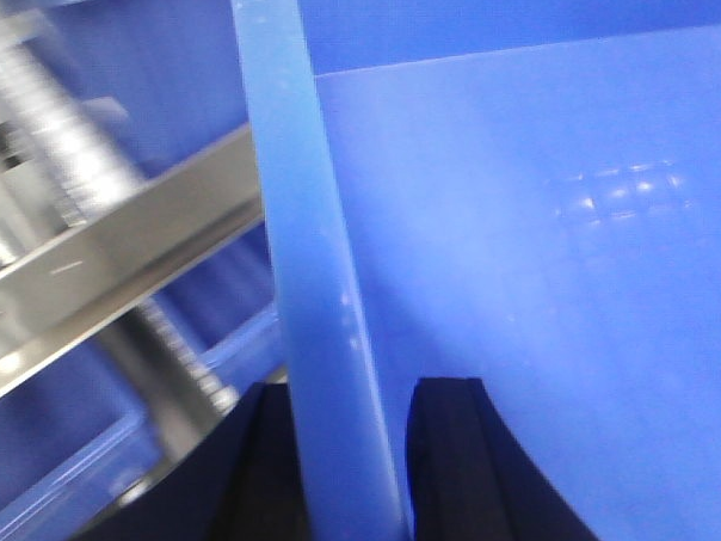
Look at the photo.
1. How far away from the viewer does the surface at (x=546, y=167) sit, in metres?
0.307 metres
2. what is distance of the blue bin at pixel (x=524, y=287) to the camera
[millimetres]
272 millimetres
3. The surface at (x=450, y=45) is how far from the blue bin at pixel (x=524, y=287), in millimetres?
145 millimetres
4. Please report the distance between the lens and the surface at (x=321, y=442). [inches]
3.5 inches
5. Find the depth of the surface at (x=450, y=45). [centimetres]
32.5 centimetres
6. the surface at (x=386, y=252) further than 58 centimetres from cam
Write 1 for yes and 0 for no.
0
